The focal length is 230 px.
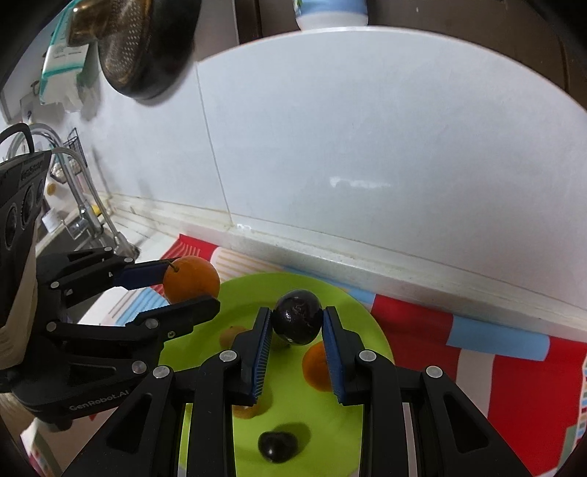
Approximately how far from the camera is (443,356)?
16.4 cm

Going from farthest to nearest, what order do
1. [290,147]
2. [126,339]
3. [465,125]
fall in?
[290,147]
[465,125]
[126,339]

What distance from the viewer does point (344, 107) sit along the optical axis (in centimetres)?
13.3

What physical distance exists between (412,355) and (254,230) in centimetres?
21.7

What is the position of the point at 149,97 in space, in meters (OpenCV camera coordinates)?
(-0.180, -0.190, 0.183)

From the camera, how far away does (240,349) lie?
0.269 feet

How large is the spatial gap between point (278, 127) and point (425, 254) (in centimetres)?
16.8

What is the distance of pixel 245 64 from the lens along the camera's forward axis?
134 mm

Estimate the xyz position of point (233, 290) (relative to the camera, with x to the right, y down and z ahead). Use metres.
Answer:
(-0.067, 0.040, 0.231)

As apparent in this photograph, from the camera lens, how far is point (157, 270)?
138mm

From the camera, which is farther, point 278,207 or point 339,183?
point 278,207

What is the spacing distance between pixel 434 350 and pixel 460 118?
0.19m

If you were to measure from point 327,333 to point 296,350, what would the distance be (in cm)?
10.3

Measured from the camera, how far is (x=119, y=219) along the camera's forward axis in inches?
17.46

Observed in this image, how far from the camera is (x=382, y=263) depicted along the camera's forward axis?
8.01 inches

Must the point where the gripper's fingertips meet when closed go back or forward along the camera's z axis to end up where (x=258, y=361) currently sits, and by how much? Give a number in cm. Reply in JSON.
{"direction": "back", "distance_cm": 5.3}

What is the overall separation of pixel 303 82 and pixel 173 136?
18.2 cm

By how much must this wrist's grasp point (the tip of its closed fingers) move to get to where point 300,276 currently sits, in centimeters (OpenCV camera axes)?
(0.3, -1.2, 10.3)

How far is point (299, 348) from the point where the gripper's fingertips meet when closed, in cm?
7.8

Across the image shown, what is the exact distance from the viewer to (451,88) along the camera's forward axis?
8.8cm

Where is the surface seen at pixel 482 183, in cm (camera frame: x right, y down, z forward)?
(13.3, -5.0, 11.6)

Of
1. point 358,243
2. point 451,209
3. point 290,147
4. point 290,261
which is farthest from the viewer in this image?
point 290,261

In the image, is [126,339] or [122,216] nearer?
[126,339]

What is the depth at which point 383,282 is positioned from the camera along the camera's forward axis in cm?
20.3

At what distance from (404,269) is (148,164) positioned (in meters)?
0.38

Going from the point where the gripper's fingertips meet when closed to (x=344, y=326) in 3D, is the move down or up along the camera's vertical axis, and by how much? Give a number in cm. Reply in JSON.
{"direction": "down", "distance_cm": 2.9}

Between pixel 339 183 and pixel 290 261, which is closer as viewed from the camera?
pixel 339 183
